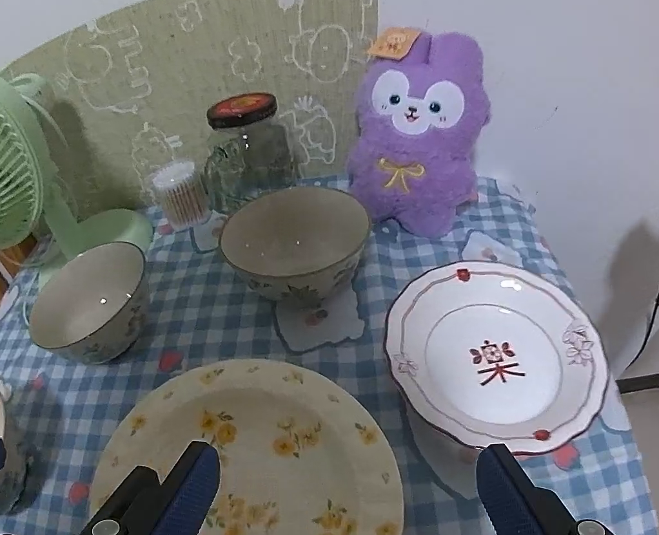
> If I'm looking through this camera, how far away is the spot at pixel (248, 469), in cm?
About 23.8 centimetres from the camera.
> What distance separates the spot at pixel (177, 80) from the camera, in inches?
Estimated at 16.1 inches.
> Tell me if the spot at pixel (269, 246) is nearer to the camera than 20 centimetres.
No.
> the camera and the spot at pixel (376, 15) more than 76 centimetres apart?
No.
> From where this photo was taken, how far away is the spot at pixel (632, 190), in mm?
It's about 491 millimetres away.
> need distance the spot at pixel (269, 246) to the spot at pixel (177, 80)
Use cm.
Approximately 24.6 centimetres.
